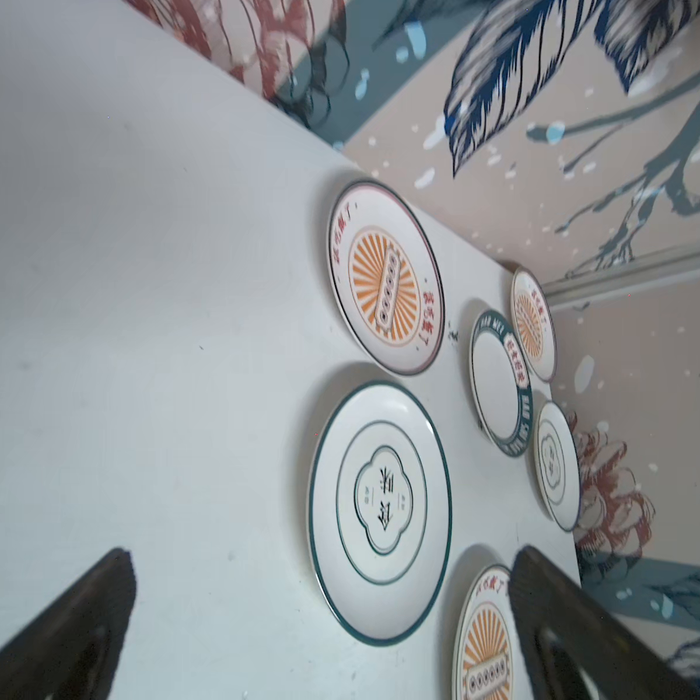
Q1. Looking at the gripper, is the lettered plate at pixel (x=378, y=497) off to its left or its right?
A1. Right, no doubt.

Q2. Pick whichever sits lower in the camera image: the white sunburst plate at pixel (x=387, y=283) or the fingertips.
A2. The fingertips are lower in the camera image.

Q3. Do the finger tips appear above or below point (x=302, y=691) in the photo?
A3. In the photo, the finger tips are above point (x=302, y=691).

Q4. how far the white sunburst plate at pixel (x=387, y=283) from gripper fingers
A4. Close to 318mm.

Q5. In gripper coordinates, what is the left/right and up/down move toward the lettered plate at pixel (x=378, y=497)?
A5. Shift 51mm right and 166mm down.

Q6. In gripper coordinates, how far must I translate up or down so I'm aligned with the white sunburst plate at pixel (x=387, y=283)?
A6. Go 38mm down.

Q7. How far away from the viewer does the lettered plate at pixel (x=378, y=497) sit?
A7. Around 325mm.

